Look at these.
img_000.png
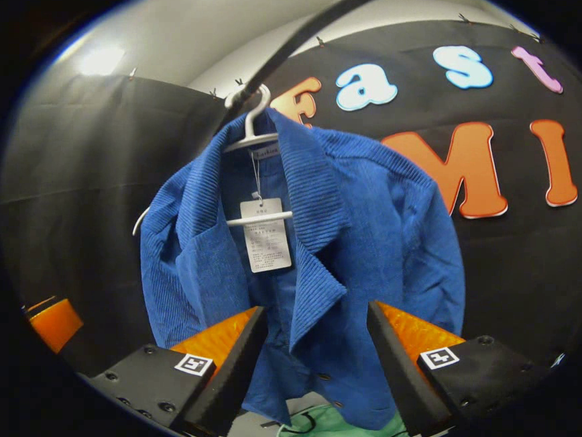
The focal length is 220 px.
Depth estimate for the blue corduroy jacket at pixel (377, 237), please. 18 centimeters, roughly.
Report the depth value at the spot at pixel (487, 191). Depth: 43 centimeters.
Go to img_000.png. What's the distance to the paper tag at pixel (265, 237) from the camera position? The paper tag at pixel (265, 237) sits about 25 centimeters away.
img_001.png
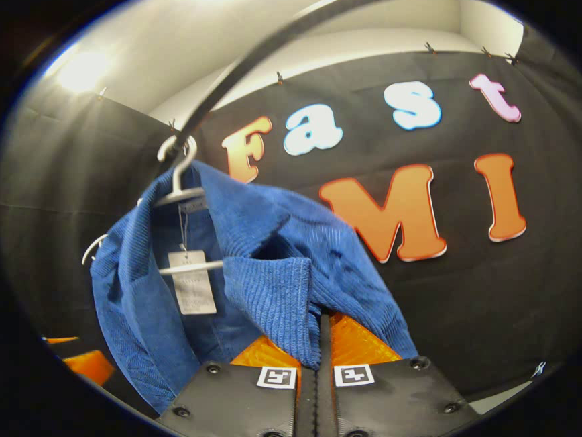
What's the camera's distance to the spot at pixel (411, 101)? Estimated at 58 centimeters.
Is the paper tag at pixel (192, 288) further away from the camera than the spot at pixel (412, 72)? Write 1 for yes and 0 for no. 0
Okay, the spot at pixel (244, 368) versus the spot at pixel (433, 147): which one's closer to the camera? The spot at pixel (244, 368) is in front.
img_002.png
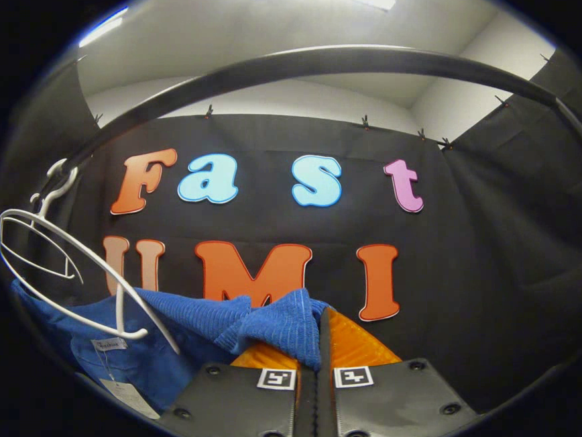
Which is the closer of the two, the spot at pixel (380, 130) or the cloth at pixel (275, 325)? It looks like the cloth at pixel (275, 325) is nearer.
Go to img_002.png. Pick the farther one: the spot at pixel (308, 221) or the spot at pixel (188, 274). The spot at pixel (308, 221) is further.
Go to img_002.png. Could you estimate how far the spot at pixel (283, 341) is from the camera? Around 9 centimeters.
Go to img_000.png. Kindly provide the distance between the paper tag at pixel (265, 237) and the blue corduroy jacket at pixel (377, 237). Close to 13 centimeters.
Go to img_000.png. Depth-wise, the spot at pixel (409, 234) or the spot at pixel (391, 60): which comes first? The spot at pixel (409, 234), by the look of it.
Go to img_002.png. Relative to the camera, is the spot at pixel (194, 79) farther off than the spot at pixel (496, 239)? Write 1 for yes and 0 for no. 0
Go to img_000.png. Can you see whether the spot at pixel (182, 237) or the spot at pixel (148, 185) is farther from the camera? Looks like the spot at pixel (148, 185).
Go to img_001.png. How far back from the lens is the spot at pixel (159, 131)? The camera is 86 centimeters from the spot at pixel (159, 131).
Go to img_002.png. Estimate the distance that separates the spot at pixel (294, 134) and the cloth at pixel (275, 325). ~94 centimeters
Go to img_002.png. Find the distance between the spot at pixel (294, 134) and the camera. That's 90 centimeters.
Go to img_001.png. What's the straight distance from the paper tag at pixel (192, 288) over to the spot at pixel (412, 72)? Around 105 centimeters, point to point.
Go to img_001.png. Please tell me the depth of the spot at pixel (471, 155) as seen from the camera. It's 49 centimeters away.
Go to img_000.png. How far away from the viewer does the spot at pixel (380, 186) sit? 19 centimeters, roughly.
